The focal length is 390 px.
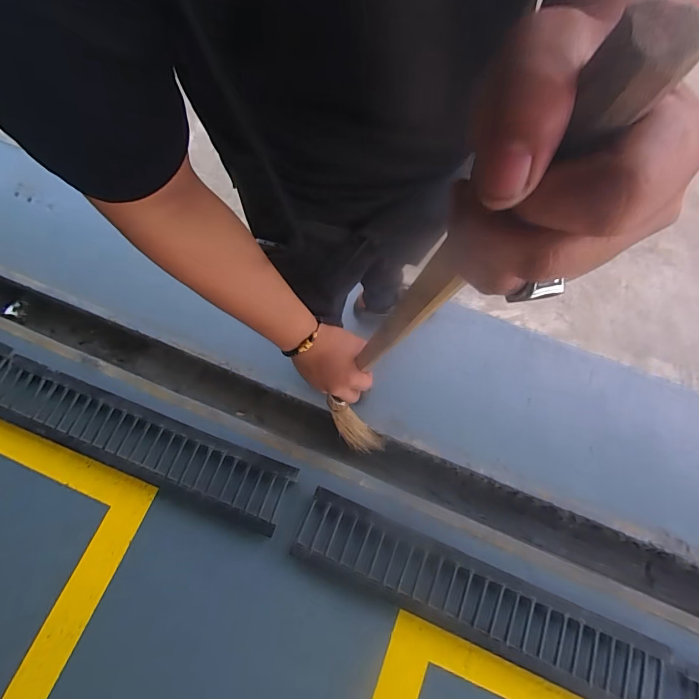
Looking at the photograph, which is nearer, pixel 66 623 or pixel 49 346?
pixel 66 623

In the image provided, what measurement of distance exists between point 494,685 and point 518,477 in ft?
1.668

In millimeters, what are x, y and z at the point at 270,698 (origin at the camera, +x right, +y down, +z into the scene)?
(-180, 792, 900)

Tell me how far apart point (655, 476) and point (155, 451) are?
1467 mm

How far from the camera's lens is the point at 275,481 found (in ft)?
3.689

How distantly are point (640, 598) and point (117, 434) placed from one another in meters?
1.508

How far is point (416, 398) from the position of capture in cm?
128.5

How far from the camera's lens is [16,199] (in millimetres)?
1405

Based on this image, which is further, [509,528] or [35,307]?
[35,307]

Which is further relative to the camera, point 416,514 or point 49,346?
point 49,346

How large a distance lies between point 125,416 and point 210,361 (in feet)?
0.948

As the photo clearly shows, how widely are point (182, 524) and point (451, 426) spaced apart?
0.826 m

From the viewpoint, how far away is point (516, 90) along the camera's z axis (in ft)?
0.368

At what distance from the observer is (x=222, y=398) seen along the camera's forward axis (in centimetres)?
133.4

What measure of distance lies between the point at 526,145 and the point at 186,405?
1.245 metres

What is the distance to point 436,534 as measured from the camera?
1.094 metres

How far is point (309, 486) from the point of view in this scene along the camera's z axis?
1125 millimetres

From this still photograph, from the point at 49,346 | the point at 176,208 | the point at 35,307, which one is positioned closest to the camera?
the point at 176,208

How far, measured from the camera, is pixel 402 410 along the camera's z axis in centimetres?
126.5

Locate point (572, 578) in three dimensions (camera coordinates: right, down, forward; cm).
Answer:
(59.4, 61.2, 106.0)

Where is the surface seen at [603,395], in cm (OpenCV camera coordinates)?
(79.5, 14.5, 123.9)

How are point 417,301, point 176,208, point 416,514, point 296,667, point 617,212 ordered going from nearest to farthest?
point 617,212, point 417,301, point 176,208, point 296,667, point 416,514

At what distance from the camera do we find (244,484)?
1119 millimetres
